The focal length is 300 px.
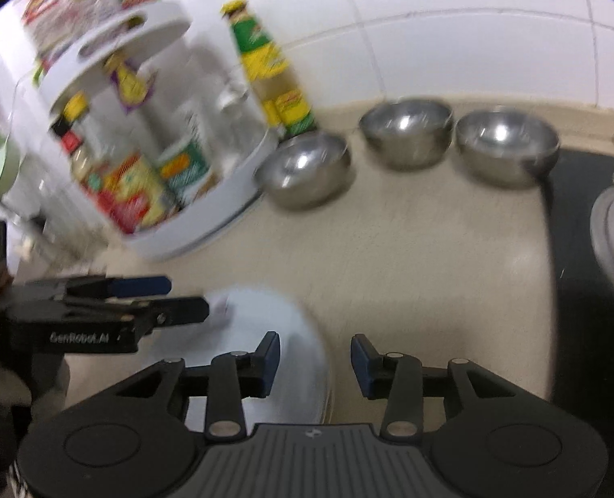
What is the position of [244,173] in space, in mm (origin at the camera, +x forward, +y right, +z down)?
(365, -78, -96)

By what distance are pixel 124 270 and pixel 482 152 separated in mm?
522

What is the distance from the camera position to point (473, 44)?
0.275 metres

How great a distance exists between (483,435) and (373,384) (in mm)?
46

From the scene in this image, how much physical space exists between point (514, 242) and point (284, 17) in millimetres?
423

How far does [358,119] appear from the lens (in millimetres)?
433

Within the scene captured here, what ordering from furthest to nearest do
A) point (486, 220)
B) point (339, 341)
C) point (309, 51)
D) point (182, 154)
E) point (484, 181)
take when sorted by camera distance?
1. point (309, 51)
2. point (182, 154)
3. point (484, 181)
4. point (486, 220)
5. point (339, 341)

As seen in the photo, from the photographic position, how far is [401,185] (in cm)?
31.1

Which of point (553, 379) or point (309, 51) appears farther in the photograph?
point (309, 51)

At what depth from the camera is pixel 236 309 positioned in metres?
0.194

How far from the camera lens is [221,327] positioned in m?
0.193

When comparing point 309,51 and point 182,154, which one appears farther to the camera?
point 309,51

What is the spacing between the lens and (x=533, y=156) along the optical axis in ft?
0.647

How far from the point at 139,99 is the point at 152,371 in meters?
0.319

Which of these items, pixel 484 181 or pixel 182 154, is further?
pixel 182 154

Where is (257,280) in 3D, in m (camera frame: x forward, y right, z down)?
(0.290, -0.048, 0.030)

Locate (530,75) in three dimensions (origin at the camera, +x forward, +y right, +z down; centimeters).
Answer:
(26.1, 28.7, -23.5)

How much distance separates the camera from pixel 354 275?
0.249 m

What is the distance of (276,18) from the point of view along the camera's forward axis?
1.169ft

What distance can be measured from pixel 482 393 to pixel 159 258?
43.4 cm

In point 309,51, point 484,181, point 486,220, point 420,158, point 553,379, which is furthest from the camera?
point 309,51

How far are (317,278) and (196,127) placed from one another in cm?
28.2

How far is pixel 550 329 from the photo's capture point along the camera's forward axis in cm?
14.7
